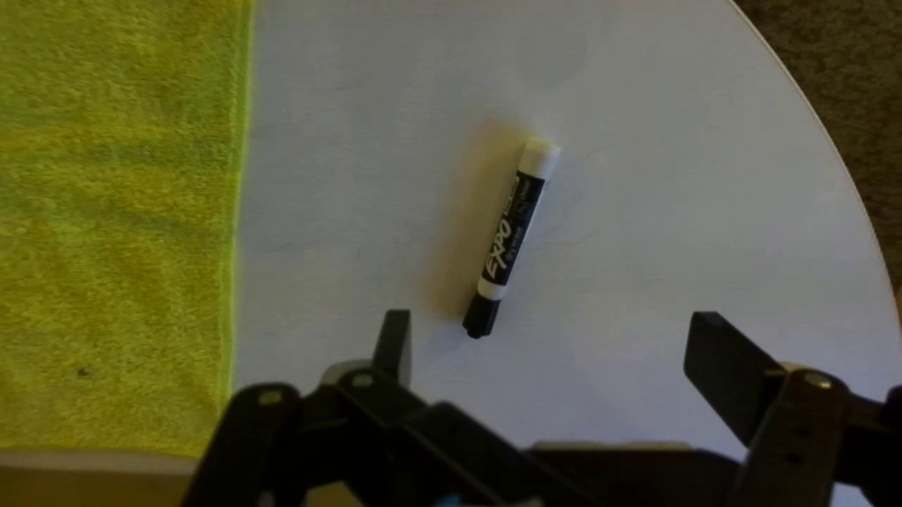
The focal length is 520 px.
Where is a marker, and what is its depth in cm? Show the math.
Location: (511, 224)
Opposite edges: (475, 338), (543, 141)
Apparent size = sqrt((543 - 475)^2 + (338 - 141)^2) = 208 px
Actual size ≈ 12.6 cm
Depth = focal length * actual size / apparent size = 520 * 12.6 / 208 = 31.5 cm
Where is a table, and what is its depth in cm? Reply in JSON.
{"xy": [655, 176], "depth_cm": 30.7}
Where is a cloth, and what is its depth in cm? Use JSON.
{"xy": [113, 233], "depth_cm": 27.2}
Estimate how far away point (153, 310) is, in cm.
29.3
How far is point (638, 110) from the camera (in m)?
0.29
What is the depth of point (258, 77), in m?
0.25
